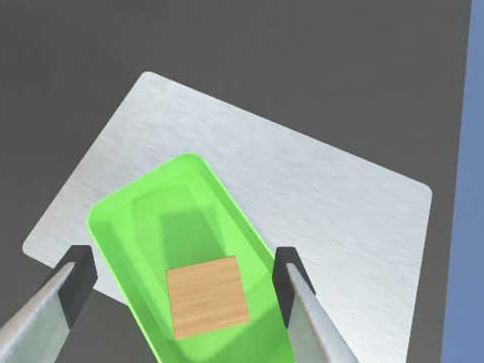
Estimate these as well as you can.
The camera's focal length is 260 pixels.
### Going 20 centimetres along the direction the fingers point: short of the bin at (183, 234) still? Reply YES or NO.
NO

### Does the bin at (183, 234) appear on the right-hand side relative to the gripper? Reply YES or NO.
NO

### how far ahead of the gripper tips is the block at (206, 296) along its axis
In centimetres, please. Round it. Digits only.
6

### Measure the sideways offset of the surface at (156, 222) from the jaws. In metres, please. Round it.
0.05 left

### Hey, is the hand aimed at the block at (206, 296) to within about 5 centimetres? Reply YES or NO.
NO

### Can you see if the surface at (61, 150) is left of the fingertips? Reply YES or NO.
YES

